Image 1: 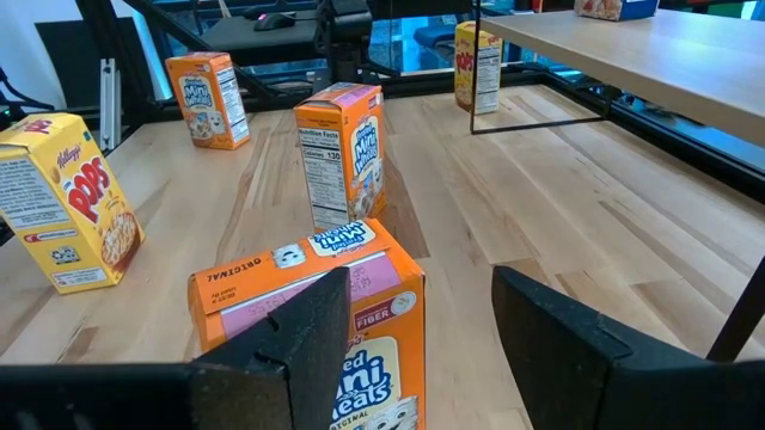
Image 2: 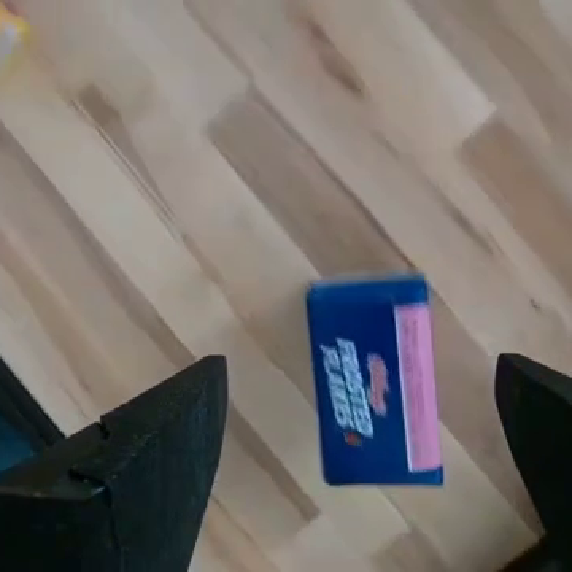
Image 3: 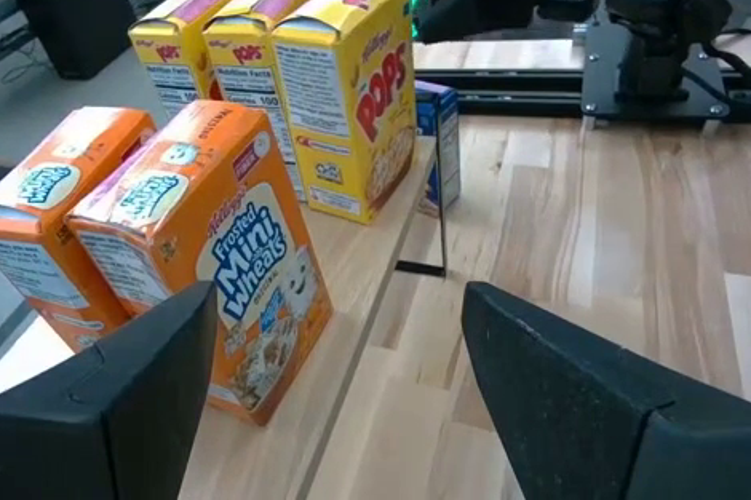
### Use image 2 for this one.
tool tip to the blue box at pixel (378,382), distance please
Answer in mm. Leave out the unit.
63

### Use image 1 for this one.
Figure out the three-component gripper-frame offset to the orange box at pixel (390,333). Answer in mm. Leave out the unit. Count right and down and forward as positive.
[-11, +31, +16]

